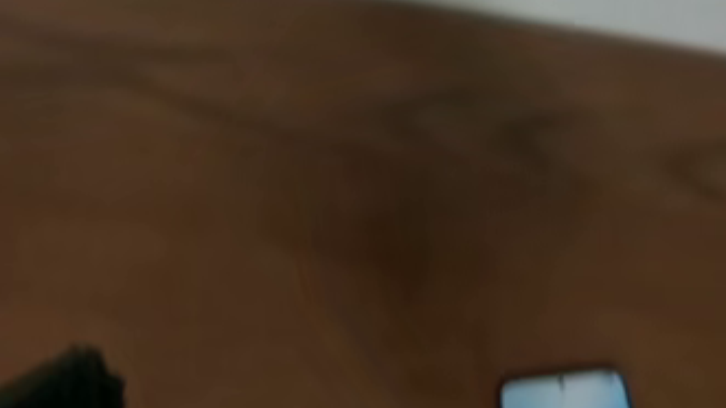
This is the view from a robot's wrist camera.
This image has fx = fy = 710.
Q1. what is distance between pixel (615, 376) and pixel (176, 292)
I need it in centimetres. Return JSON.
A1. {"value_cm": 26.0}

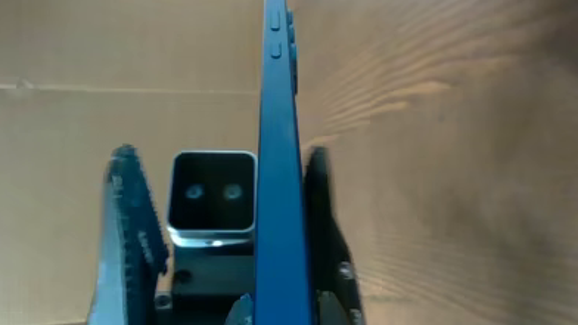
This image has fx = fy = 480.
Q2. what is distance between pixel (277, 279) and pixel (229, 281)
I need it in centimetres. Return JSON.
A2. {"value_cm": 11.6}

